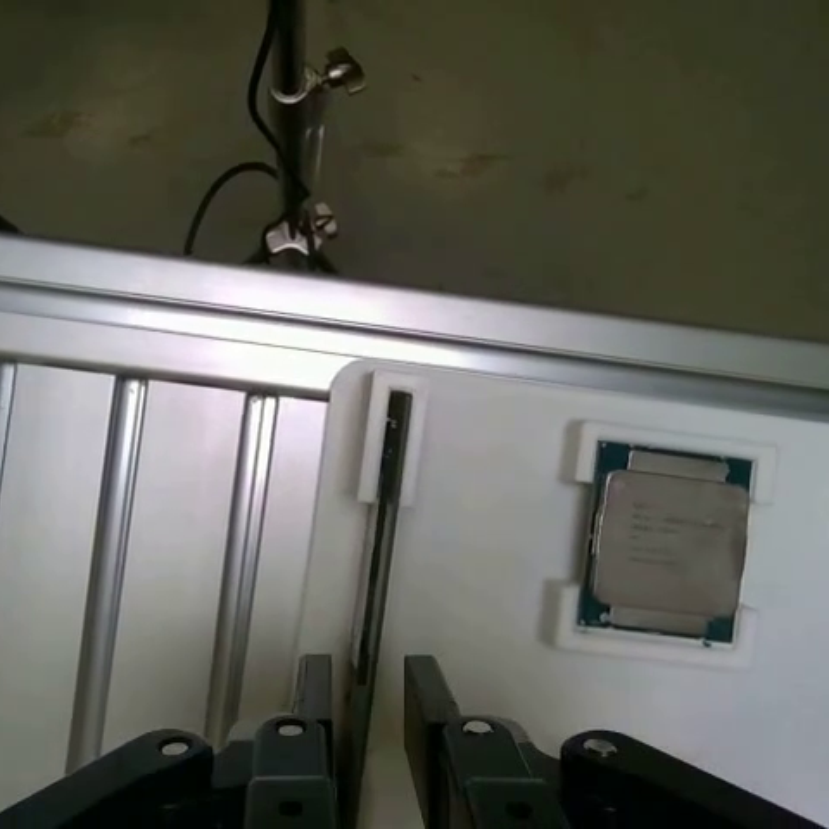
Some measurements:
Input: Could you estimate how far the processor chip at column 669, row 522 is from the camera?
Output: 18.7 cm
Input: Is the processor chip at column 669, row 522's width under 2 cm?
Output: no
